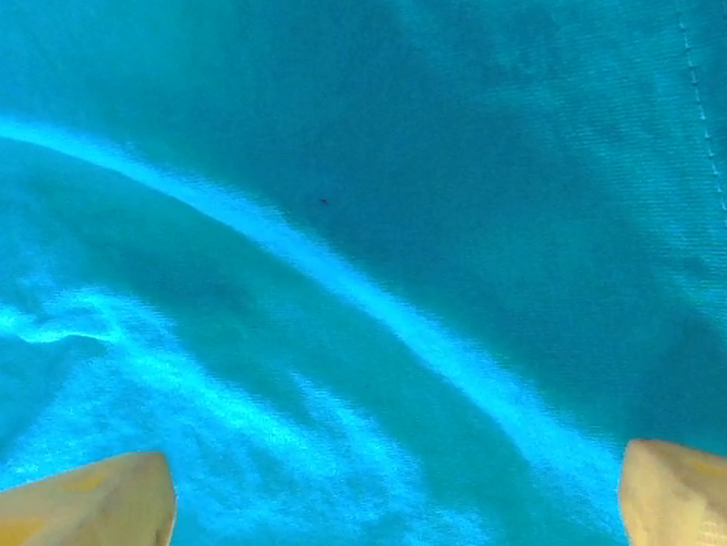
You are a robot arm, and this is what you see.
Need depth of the point at (672, 447) from the camera. Give it in mm. -> Approx. 86 millimetres
Could you check if the point at (212, 156) is closer to the camera than 220 millimetres? -> Yes
How much farther off is the point at (101, 18) than the point at (394, 86) in mm? -> Approx. 20 millimetres
Which is at a greater distance from the camera, the point at (56, 378) or the point at (146, 210)? -> The point at (56, 378)
depth from camera for the point at (411, 437)
Give it in mm. -> Approx. 123 millimetres
How far apart, point to point, are the point at (394, 86) and the point at (56, 378) in mm? -> Approx. 120 millimetres
